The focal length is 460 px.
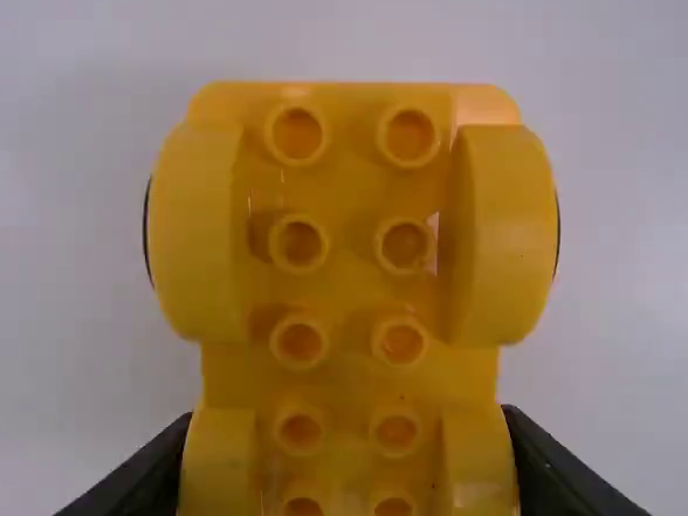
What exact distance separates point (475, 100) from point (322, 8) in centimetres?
6.5

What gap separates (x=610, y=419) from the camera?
140mm

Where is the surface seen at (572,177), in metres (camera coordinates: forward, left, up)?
(0.128, -0.064, 0.023)

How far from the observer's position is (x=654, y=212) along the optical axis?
13.0 centimetres

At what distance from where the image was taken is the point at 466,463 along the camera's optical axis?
73 mm

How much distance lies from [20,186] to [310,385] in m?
0.10

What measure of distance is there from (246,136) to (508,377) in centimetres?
10.7

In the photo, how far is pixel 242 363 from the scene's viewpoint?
78 millimetres

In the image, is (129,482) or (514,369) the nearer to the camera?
(129,482)

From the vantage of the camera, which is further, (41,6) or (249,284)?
(41,6)

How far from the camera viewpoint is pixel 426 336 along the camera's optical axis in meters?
0.07

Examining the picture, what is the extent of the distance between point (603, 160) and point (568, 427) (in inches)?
3.21

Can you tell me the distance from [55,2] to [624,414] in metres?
0.20

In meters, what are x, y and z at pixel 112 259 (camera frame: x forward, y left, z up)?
(0.129, 0.065, 0.000)

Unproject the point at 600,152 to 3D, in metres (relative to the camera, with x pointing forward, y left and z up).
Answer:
(0.127, -0.072, 0.029)

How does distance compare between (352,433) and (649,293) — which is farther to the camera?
(649,293)

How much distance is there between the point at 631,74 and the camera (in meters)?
0.12

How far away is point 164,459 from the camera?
0.07 m

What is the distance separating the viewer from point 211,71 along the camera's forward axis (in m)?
0.12

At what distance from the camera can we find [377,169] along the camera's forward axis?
72mm

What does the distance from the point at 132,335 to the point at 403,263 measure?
9.5 centimetres
